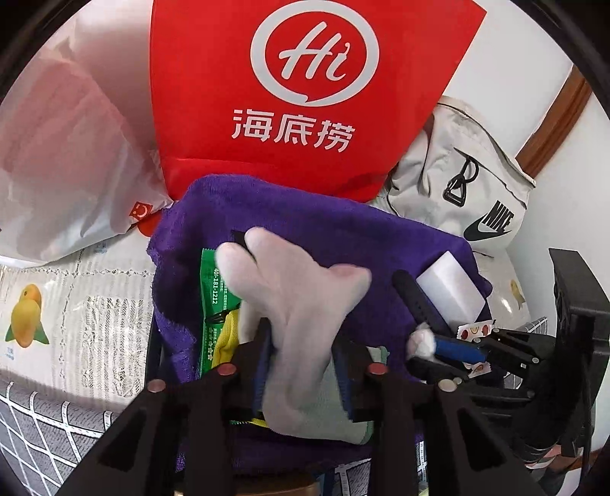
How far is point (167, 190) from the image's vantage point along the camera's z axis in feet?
0.658

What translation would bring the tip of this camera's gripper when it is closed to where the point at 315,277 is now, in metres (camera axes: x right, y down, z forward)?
(0.007, -0.029, -0.024)

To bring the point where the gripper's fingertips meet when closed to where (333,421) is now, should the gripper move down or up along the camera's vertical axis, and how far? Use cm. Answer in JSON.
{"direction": "down", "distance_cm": 4.3}

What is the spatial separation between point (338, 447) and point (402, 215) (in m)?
0.267

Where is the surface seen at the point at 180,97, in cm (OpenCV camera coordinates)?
(-8.6, -11.9, 11.9)

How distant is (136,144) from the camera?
15.0 cm

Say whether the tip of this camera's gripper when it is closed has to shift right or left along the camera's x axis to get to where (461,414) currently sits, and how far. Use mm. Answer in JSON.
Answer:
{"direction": "right", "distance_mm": 48}

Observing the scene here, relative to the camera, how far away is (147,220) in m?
0.187

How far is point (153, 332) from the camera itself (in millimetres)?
117

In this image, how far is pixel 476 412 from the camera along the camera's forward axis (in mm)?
45

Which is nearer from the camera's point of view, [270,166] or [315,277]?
[315,277]

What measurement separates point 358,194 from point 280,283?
17.2cm

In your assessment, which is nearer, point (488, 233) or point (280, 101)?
point (280, 101)

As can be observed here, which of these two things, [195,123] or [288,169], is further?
[288,169]

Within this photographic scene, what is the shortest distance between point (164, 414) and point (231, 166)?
0.189 m

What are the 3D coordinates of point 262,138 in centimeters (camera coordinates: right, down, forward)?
(-3.0, -10.0, 16.5)

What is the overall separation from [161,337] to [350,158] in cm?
20.6

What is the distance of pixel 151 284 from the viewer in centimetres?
16.4

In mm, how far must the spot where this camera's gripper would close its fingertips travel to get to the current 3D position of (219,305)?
62

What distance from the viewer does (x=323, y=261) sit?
0.703 ft

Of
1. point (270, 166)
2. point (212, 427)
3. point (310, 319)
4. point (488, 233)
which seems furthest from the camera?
point (488, 233)

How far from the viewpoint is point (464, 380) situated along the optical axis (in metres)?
0.127

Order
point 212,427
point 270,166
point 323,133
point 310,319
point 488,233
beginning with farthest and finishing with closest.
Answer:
point 488,233, point 270,166, point 323,133, point 310,319, point 212,427

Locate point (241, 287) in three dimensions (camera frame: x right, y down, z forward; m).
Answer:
(-0.028, 0.011, 0.109)

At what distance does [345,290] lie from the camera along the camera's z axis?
0.107 metres

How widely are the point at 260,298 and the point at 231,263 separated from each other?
0.026 metres

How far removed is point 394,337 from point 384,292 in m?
0.046
